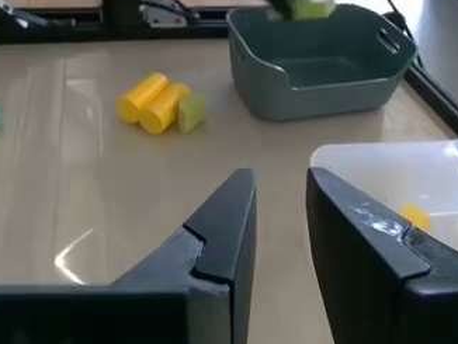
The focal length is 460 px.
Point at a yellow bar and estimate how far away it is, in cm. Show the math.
Location: (142, 94)
Edge pixels: (122, 119), (159, 73)
Span in pixels = sqrt((159 - 122)^2 + (119 - 73)^2) = 59 px
Physical span ≈ 6.6 cm
Depth = focal length * physical span / span in pixels = 460 * 6.6 / 59 = 51.5 cm
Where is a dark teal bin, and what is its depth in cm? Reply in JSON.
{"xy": [321, 68], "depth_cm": 60.8}
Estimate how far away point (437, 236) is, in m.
0.395
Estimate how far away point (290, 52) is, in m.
0.604
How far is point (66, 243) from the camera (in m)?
0.353
